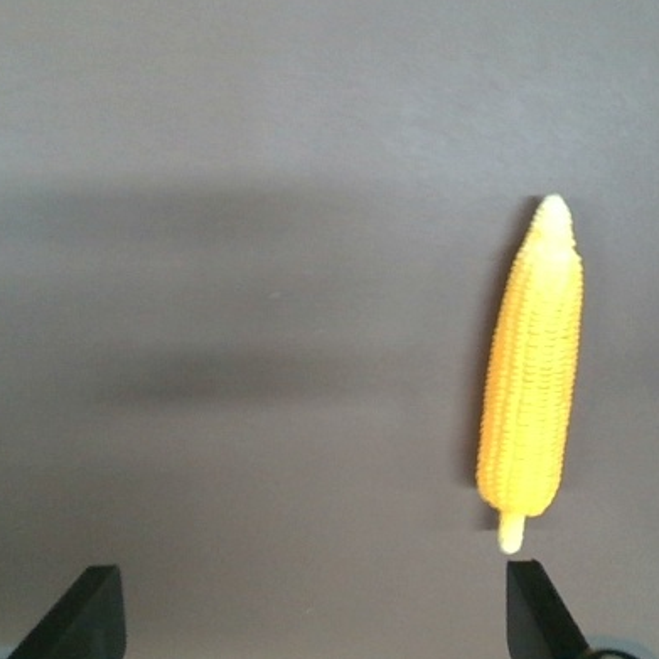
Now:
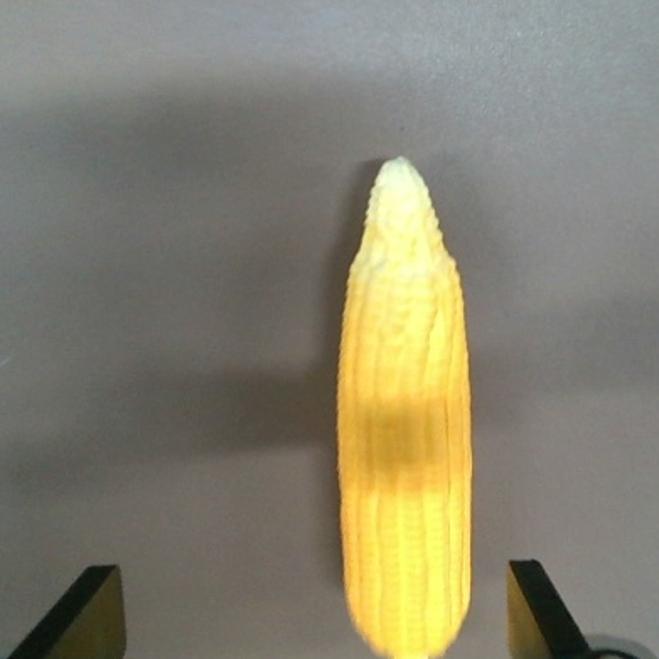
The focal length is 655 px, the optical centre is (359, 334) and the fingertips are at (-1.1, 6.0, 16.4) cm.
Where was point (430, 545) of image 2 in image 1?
[546, 432]
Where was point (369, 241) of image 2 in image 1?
[534, 239]
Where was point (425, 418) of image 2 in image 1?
[555, 348]
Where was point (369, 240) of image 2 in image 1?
[534, 238]
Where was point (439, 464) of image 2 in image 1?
[561, 374]
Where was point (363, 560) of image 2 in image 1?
[499, 440]
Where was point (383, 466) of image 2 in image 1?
[524, 377]
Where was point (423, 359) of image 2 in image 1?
[559, 311]
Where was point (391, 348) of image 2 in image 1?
[541, 301]
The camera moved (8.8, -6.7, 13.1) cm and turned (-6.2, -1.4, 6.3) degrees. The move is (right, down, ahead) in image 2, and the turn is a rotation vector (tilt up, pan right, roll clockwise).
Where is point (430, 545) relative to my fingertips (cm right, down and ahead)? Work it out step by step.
Match in image 1: (546, 432)
Lens distortion: small
Without the rotation = (546, 432) rotated by (6.2, 1.4, -6.3) degrees = (567, 339)
Parallax in y = 339 - 545 = -206 px
Pixels from centre = 339 - 334 = 5 px
Depth = (focal length × move down - pixels from centre × move ahead) / parallax = (655 × (-6.7) - 5 × 13.1) / (-206) = (-4388.5 - 65.5) / (-206) = -4454 / (-206) = 21.6 cm
Right of the camera = (x - centre x) × depth / focal length = (430 - 359) × 21.6 / 655 = 2.3 cm
Down from the camera = (y - centre y) × depth / focal length = (545 - 334) × 21.6 / 655 = 7.0 cm
From the fingertips = (right, down, depth) - fingertips = (2.3, 7.0, 21.6) - (-1.1, 6.0, 16.4) = (3.4, 1.0, 5.2) cm
Between the fingers? no
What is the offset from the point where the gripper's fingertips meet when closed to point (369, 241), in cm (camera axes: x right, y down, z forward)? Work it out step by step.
Match in image 1: (534, 239)
Lens distortion: small
Without the rotation = (534, 239) rotated by (6.2, 1.4, -6.3) degrees = (540, 144)
Parallax in x = 540 - 369 = 171 px
Pixels from centre = 540 - 359 = 181 px
Depth = (focal length × move right - pixels from centre × move ahead) / parallax = (655 × 8.8 - 181 × 13.1) / 171 = (5764 - 2371.1) / 171 = 3392.9 / 171 = 19.8 cm
Right of the camera = (x - centre x) × depth / focal length = (369 - 359) × 19.8 / 655 = 0.3 cm
Down from the camera = (y - centre y) × depth / focal length = (241 - 334) × 19.8 / 655 = -2.8 cm
From the fingertips = (right, down, depth) - fingertips = (0.3, -2.8, 19.8) - (-1.1, 6.0, 16.4) = (1.4, -8.8, 3.4) cm
Between the fingers? no
